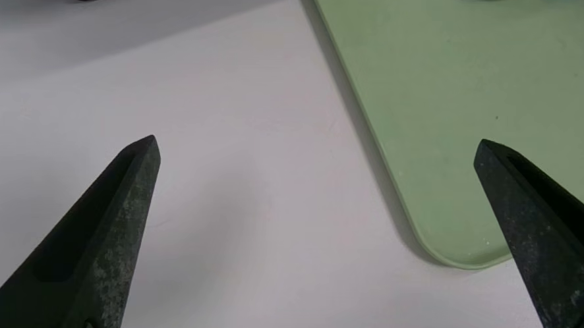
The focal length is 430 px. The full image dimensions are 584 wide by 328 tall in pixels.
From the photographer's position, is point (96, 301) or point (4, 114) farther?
point (4, 114)

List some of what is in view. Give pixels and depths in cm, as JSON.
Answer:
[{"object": "table", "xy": [60, 91], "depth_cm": 29.7}]

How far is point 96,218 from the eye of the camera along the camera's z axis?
0.09 meters

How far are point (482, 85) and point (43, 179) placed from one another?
308 millimetres

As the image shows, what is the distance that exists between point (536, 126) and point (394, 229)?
4.86 inches

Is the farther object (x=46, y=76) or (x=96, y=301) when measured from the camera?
(x=46, y=76)

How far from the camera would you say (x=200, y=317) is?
258 mm

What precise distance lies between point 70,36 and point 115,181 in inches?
10.30

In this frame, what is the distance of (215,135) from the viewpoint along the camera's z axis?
0.949 ft

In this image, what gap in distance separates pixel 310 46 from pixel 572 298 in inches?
10.01

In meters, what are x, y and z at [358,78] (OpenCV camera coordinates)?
(0.046, -0.060, 0.299)

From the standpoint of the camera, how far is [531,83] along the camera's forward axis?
0.30 meters

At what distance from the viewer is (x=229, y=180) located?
281mm

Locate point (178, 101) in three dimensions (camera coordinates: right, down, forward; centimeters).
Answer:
(-7.9, -4.4, 29.5)

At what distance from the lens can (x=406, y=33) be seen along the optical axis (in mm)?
309

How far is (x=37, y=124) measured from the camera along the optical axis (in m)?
0.29

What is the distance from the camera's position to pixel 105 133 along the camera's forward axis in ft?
0.95

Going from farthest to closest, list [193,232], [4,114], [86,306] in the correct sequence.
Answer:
[4,114]
[193,232]
[86,306]
